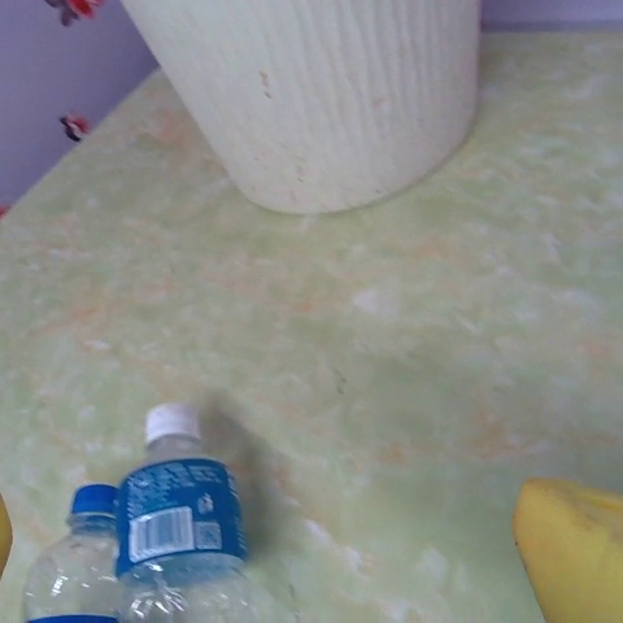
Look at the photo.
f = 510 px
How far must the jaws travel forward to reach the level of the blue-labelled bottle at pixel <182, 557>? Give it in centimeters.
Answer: Close to 8.6 centimeters.
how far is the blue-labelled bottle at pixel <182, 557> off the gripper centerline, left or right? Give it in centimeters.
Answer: 3.2 centimeters to the left, roughly.
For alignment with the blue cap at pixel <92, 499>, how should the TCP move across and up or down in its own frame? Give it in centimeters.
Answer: To line the gripper up with the blue cap at pixel <92, 499> in its own frame, it should move 9.0 centimeters to the left and 14.0 centimeters down.
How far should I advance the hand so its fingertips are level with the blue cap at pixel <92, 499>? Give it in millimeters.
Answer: Estimated 142 millimeters.
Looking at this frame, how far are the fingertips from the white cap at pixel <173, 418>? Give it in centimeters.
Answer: It's 19.9 centimeters.
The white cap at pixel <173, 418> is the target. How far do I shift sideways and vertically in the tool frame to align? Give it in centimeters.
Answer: It's 4.5 centimeters to the left and 10.2 centimeters down.
